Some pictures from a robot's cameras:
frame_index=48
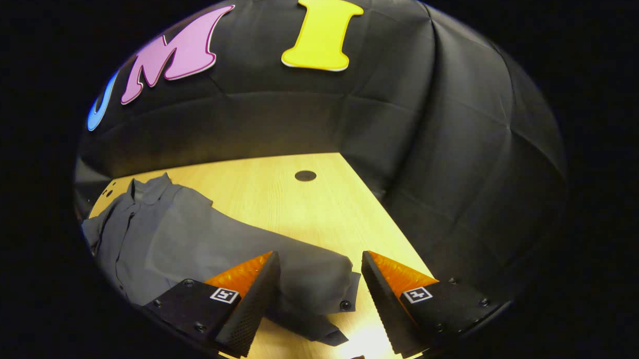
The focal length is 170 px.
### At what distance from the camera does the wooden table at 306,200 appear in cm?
~31.5cm

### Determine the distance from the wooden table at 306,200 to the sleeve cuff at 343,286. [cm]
~19.4cm

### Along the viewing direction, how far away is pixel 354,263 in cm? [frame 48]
~19.7cm

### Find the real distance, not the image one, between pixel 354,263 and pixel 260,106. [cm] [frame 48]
~42.3cm

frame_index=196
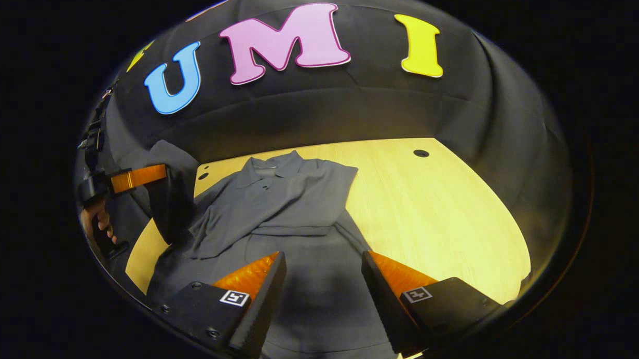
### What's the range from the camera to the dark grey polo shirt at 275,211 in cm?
~30.7cm

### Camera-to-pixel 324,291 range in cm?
~17.6cm

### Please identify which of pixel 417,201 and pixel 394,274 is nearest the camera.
pixel 394,274

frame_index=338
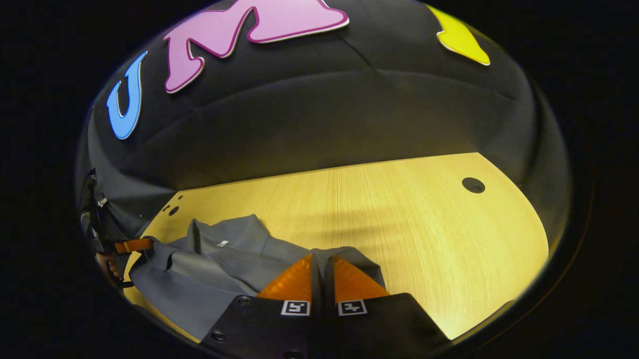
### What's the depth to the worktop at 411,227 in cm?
~20.3cm

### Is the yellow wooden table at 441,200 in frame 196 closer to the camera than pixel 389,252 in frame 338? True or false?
false

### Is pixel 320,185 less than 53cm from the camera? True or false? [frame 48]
true

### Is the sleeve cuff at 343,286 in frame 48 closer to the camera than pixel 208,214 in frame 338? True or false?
true

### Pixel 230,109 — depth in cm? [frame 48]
~34.2cm

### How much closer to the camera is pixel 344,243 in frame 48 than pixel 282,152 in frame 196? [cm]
38.2cm

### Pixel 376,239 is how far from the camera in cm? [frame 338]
~20.4cm

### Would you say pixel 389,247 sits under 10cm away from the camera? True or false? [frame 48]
false

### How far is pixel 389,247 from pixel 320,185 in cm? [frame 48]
~20.3cm

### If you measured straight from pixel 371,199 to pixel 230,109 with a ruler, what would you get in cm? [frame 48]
~41.0cm

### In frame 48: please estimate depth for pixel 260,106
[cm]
~36.2cm

